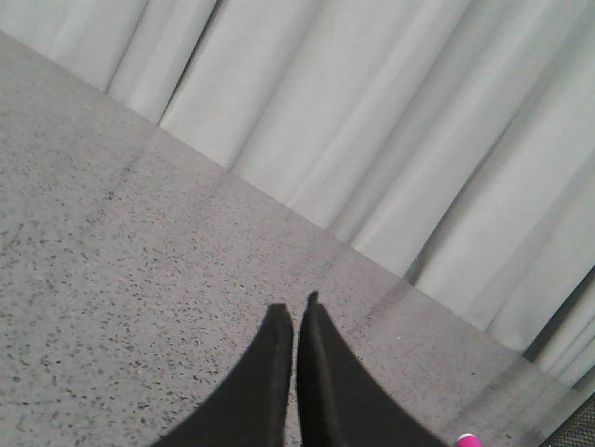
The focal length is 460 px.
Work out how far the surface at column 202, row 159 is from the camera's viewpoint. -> Maybe 0.568 m.
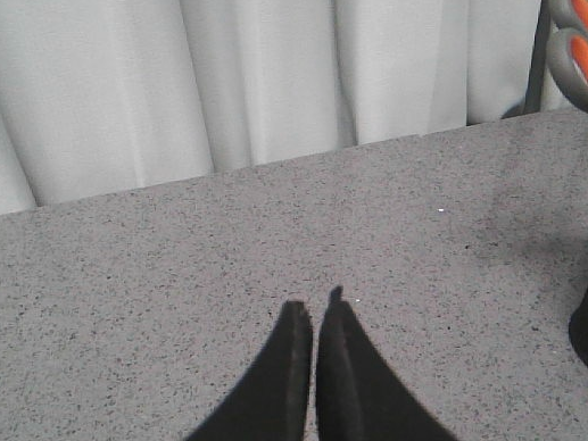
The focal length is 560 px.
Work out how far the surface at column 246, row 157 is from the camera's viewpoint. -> Maybe 0.559 m.
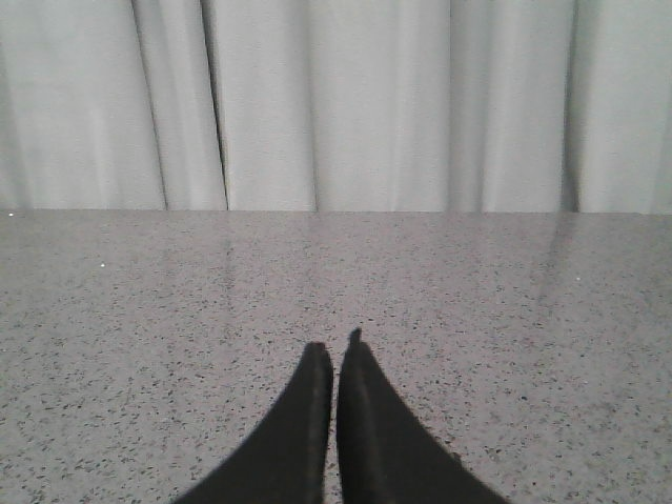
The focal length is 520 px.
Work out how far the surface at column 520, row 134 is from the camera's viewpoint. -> Maybe 0.581 m.
